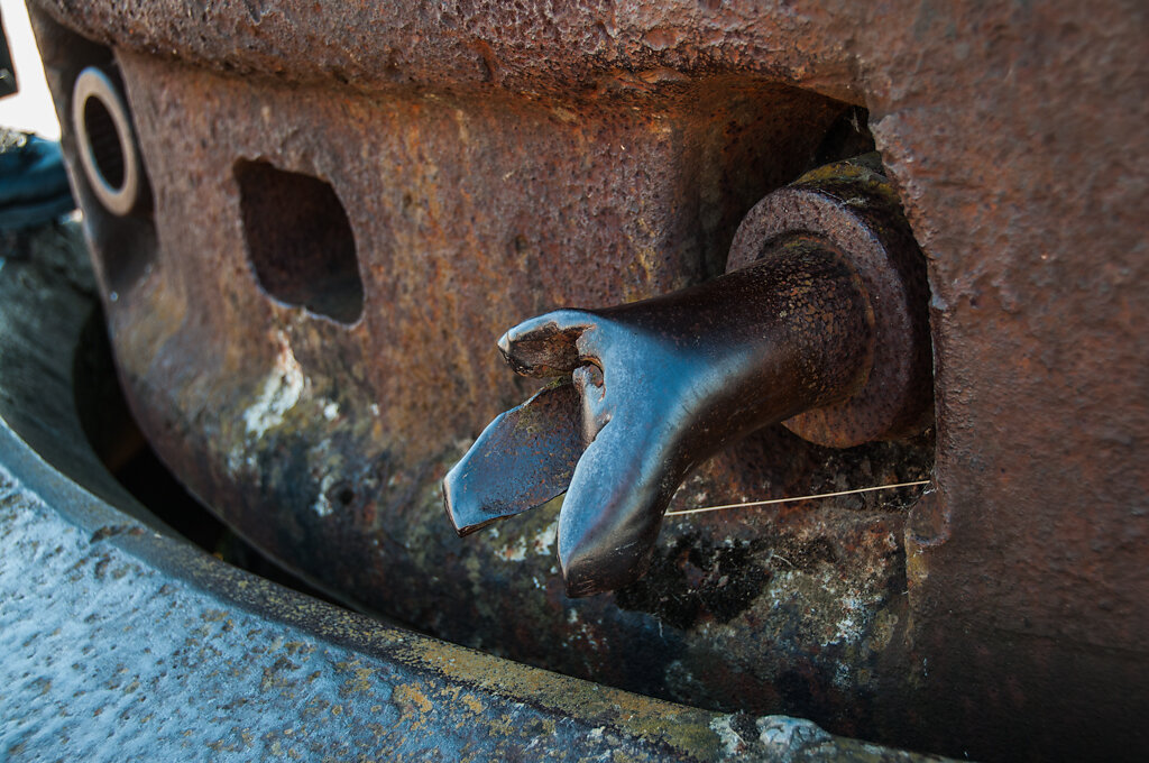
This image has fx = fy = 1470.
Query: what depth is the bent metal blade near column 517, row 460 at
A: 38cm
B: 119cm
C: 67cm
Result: C
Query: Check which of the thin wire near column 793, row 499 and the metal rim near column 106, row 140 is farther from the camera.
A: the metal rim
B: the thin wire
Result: A
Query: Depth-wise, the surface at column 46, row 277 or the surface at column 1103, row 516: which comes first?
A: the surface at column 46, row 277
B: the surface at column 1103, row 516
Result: B
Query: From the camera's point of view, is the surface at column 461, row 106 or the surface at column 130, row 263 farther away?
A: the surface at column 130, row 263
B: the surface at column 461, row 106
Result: A
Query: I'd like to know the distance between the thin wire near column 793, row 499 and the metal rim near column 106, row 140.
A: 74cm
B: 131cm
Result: A
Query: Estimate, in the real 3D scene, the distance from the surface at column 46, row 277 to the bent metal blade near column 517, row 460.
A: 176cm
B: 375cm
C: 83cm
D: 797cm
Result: C
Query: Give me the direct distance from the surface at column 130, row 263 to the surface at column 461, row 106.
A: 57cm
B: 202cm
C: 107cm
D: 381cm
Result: A
